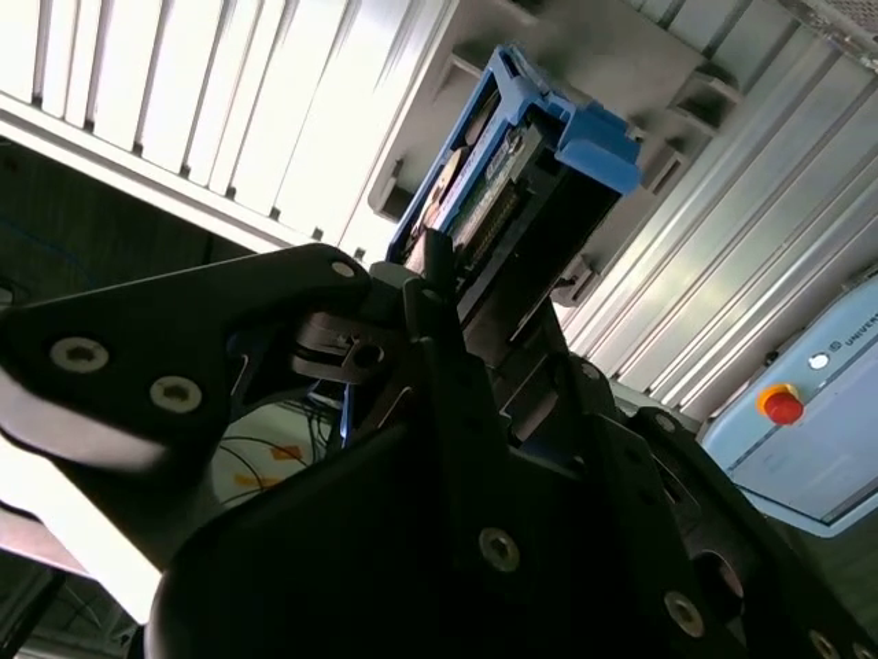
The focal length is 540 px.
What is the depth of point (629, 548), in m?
0.075
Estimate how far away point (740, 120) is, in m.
0.405
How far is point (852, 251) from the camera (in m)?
0.456
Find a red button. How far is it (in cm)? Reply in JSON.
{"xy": [785, 408], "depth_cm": 47.8}
